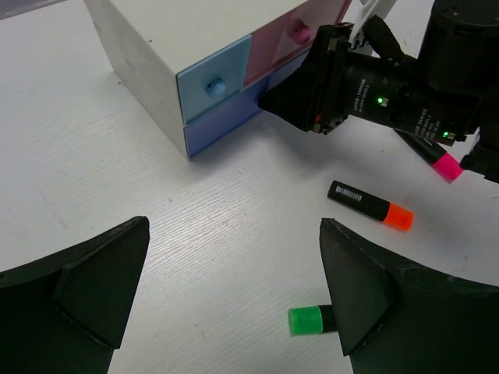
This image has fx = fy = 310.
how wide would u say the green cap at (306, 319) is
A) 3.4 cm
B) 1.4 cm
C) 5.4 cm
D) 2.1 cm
A)
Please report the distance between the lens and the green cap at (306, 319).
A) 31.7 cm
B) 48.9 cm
A)
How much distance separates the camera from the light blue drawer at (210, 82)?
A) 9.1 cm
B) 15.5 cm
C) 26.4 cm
C)
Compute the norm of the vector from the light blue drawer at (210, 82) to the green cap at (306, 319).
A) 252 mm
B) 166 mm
A)
